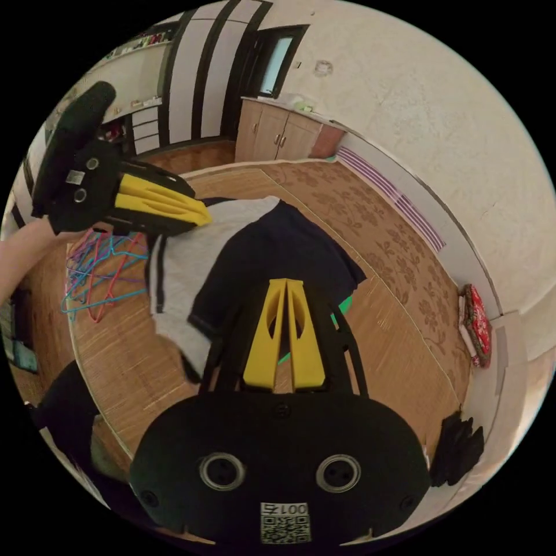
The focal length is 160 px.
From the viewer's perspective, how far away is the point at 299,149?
1110 mm

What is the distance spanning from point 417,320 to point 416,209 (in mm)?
1000

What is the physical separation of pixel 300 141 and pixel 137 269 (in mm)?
1473

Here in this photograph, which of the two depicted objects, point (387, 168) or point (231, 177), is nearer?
point (231, 177)

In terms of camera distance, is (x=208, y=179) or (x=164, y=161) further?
(x=164, y=161)

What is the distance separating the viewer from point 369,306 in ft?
1.618

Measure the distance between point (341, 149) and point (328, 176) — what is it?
2.047ft

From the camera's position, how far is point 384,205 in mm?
1017

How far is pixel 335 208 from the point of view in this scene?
2.374ft

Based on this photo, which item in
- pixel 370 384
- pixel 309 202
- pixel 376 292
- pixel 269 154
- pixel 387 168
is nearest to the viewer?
pixel 370 384

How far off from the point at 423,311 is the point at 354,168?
1301 mm

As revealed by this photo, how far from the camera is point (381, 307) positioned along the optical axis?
50.7 centimetres

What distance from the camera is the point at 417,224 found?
98.6 centimetres

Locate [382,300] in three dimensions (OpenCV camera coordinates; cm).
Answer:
(37.6, 6.2, 52.5)

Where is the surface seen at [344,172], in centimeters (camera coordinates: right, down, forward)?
(52.5, -90.6, 108.7)

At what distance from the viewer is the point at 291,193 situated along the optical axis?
26.93 inches

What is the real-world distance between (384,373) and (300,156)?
5.110 feet

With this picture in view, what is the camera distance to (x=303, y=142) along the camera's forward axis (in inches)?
41.15

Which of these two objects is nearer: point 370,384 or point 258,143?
point 370,384

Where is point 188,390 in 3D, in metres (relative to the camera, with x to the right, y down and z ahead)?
(-0.184, 0.213, 0.253)

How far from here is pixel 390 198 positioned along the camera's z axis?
106.6 cm

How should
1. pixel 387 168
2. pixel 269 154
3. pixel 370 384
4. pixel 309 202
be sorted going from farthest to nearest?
pixel 269 154
pixel 387 168
pixel 309 202
pixel 370 384

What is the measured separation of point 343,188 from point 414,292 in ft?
2.465
